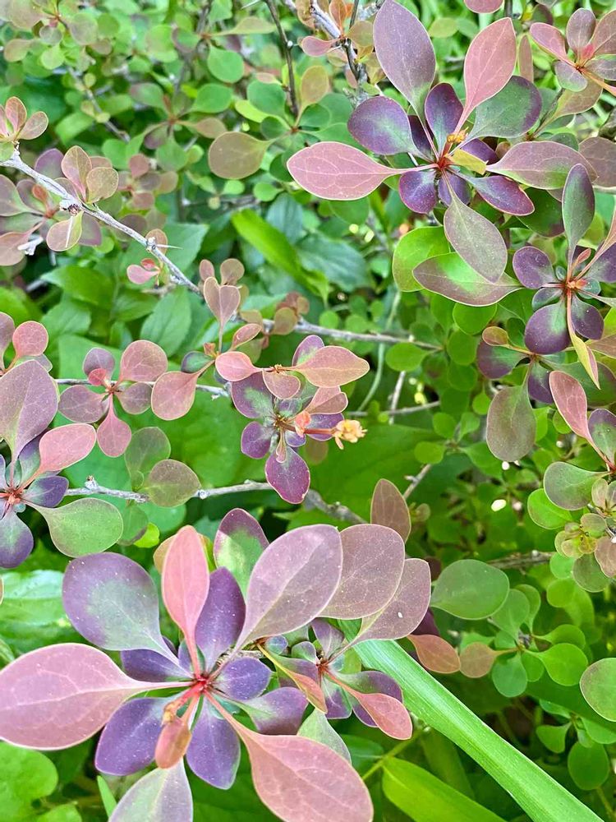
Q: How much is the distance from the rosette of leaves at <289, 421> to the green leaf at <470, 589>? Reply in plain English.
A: It's about 6.6 cm.
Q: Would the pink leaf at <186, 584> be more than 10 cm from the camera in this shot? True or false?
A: true
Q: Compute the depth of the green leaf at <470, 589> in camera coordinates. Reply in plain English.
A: That's 24.3 cm.
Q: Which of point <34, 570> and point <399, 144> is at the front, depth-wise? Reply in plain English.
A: Point <399, 144> is nearer the lens.
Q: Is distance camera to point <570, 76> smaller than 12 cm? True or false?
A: false
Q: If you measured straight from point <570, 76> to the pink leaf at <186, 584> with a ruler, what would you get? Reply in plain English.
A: Best guess: 14.5 cm.
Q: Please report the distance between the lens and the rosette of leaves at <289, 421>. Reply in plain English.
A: I'd estimate 22.6 cm.
